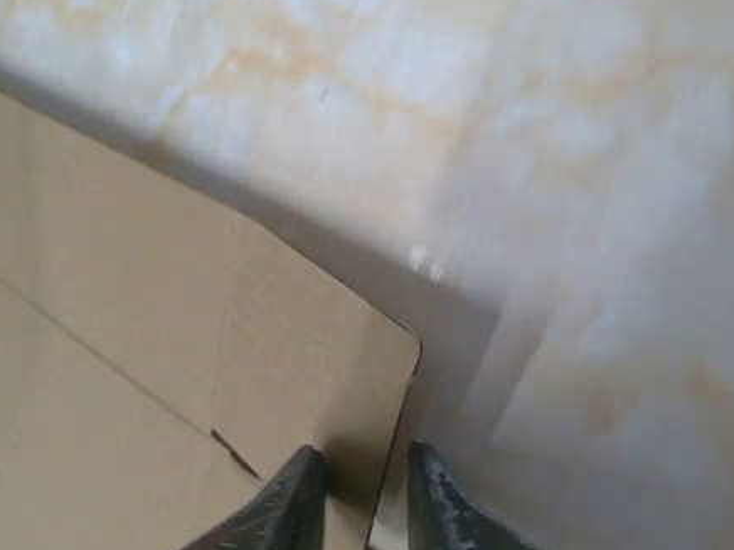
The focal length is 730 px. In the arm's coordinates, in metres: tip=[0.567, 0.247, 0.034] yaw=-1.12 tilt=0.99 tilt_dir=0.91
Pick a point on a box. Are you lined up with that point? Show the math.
Box: at (41, 350)
Going straight down, the gripper lands at: (381, 456)
Gap right in the image ≈ -0.129 m
Gap up in the image ≈ 0.020 m
Image right, in the arm's axes = (cos(yaw), sin(yaw)) = (cos(-1.12), sin(-1.12)) = (0.436, -0.900)
Image up, in the arm's axes = (-sin(yaw), cos(yaw)) = (0.900, 0.436)
Move = gap right × image right + gap up × image up = -0.129 × (0.436, -0.900) + 0.020 × (0.900, 0.436) = (-0.038, 0.125) m
Goal = tip + move = (0.567, 0.247) + (-0.038, 0.125) = (0.529, 0.372) m
Distance to move = √((-0.038)² + 0.125²) = 0.131 m
Lined up (within 0.02 m)? 0.131 ≥ 0.02, so no
